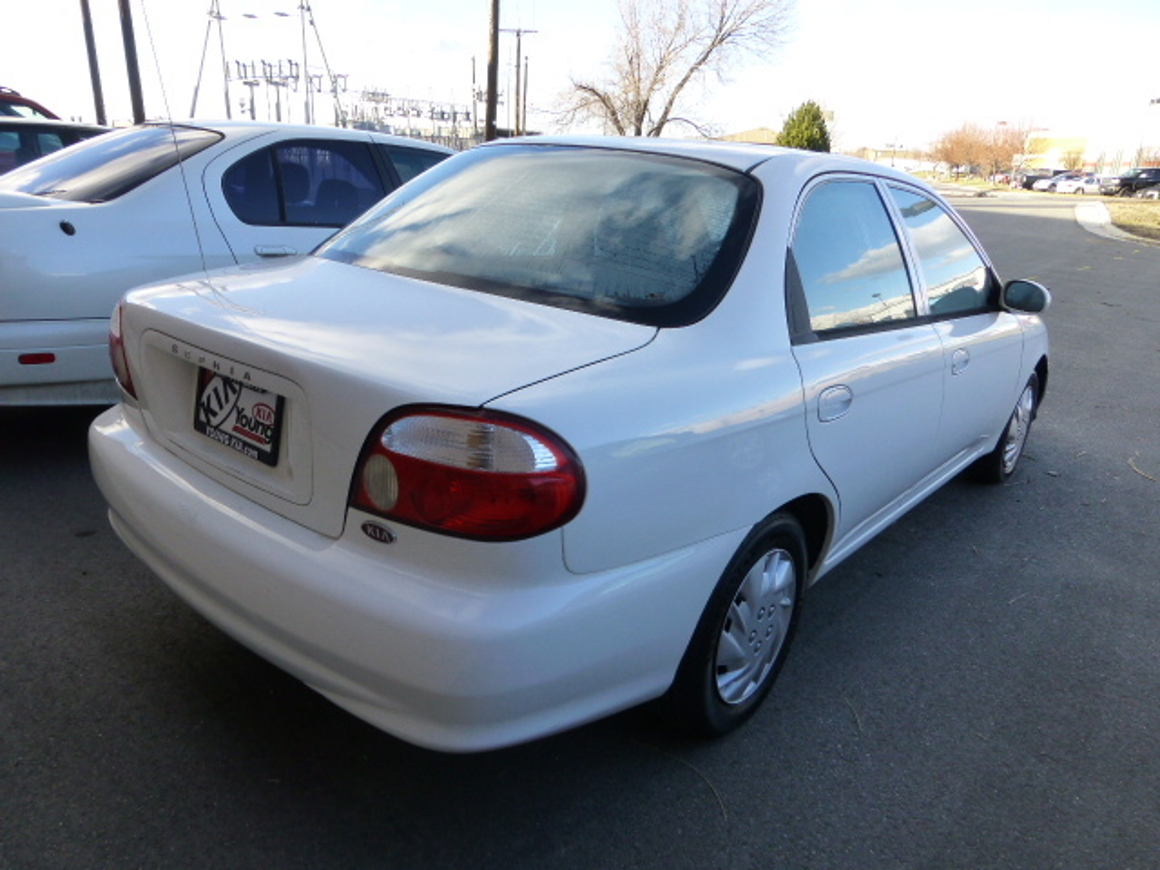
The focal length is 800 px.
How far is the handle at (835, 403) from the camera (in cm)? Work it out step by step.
Opposite edges: (834, 385), (834, 420)
Actual span ≈ 8.5 cm
Apparent span = 420 - 385 = 35 px
Depth = focal length × actual span / apparent span = 800 × 8.5 / 35 = 194.3 cm
